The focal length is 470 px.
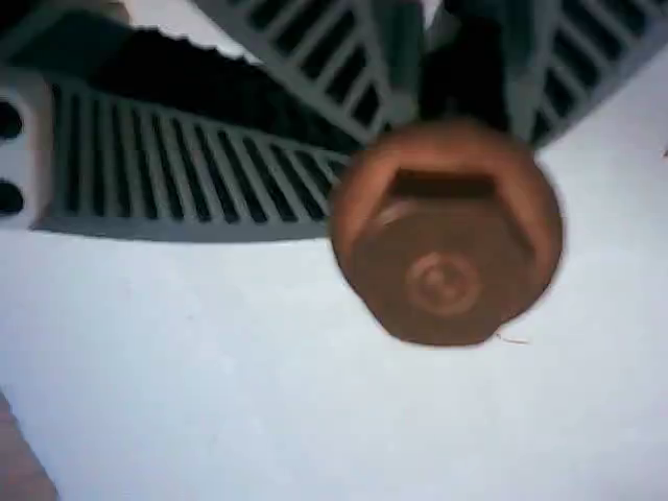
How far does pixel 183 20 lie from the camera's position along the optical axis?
26.3cm

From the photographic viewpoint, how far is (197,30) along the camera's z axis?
0.264 m

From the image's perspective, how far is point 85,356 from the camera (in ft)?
0.694

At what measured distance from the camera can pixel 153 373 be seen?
21.5cm

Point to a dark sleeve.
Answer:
(459, 73)

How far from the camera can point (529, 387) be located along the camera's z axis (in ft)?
0.926

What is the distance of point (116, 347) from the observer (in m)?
0.213

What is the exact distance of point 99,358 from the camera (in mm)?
212
